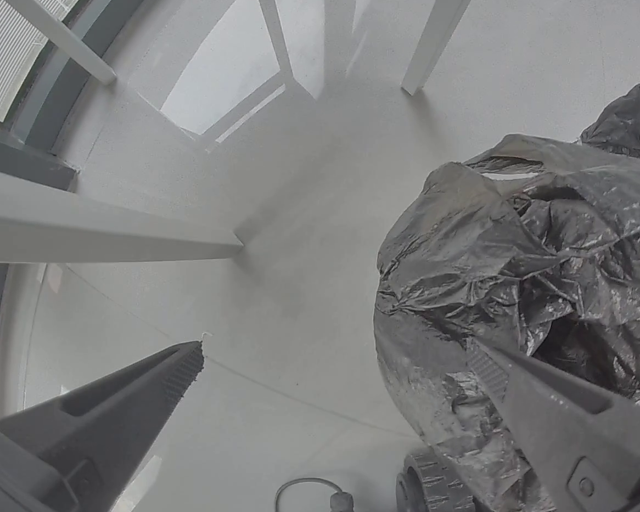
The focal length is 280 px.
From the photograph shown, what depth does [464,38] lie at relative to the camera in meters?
0.35

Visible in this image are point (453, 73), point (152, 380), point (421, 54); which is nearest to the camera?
point (152, 380)

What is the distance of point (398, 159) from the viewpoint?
0.35m

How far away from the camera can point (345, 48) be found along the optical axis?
351 millimetres

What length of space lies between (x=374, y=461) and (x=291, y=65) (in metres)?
0.58

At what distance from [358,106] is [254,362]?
1.222ft

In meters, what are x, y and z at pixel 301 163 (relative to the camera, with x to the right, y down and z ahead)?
(-0.025, -0.120, 0.358)

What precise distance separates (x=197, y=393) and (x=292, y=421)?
0.14m

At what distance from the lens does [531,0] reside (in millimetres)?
337

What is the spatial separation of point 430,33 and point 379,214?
223 mm

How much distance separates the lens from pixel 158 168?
363 mm

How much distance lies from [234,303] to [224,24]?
432 mm

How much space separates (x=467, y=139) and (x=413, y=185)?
11.3cm

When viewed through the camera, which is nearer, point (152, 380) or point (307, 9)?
point (152, 380)

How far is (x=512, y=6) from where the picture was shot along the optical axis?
0.34 meters

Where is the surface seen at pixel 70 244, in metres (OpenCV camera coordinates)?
(-0.120, -0.001, 0.111)

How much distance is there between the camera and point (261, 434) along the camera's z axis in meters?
0.37

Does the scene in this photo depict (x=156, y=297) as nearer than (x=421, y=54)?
No

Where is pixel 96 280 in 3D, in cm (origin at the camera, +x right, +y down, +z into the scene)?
(-33.9, 4.9, 37.2)

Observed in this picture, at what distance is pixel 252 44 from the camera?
1.160 ft

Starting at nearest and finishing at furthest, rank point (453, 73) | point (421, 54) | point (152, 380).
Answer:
point (152, 380)
point (421, 54)
point (453, 73)

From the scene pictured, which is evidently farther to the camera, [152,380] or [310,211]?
[310,211]

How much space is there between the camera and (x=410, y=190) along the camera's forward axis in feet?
1.17
